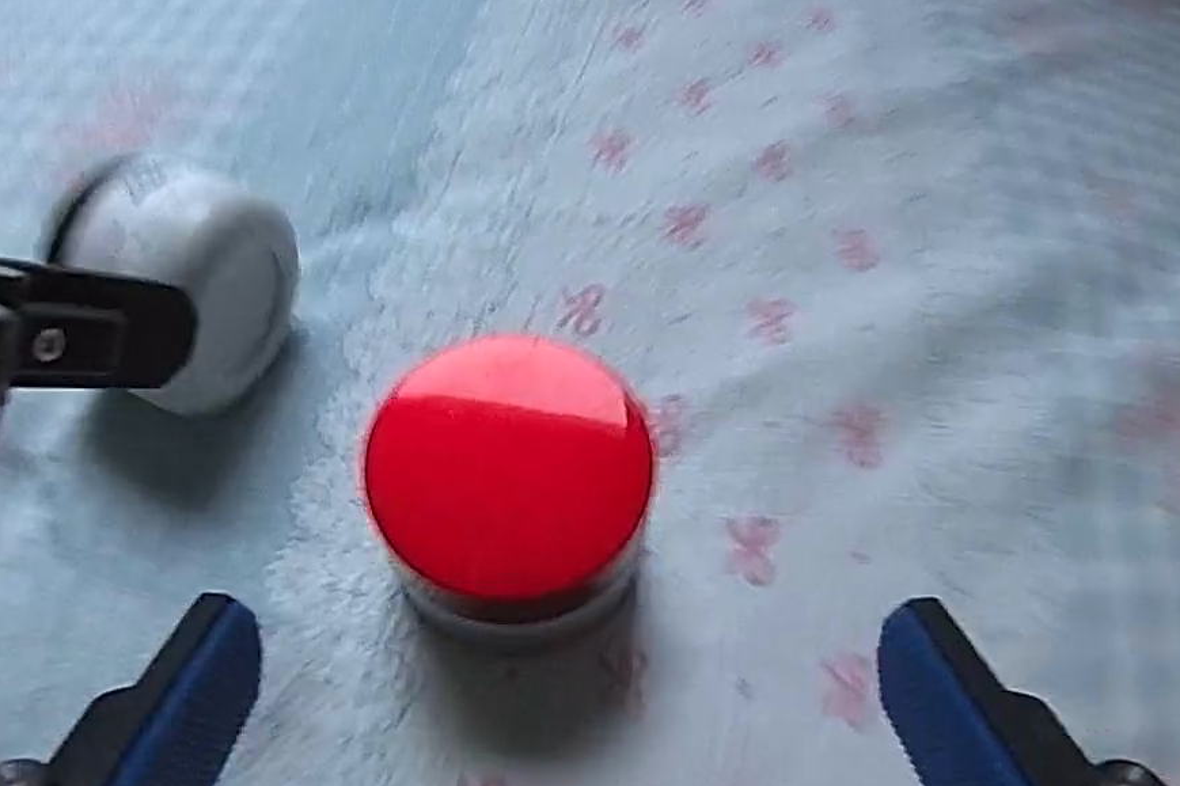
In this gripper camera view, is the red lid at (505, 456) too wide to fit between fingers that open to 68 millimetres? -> No
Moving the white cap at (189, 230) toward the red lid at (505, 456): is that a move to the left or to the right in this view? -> right
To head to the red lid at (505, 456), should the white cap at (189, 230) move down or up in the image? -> down
